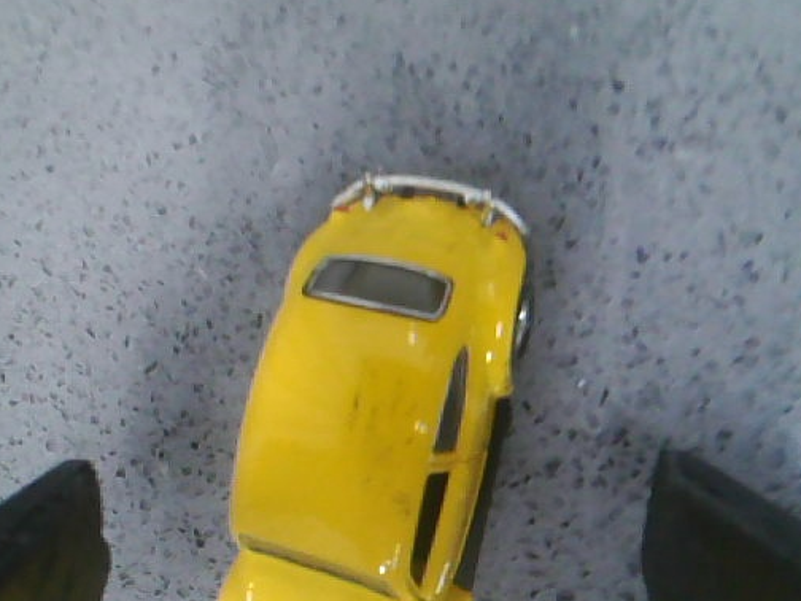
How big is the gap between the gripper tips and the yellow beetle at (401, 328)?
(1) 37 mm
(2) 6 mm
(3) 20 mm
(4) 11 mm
(1) 37 mm
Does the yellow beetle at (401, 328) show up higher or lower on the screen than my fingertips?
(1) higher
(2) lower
(1) higher
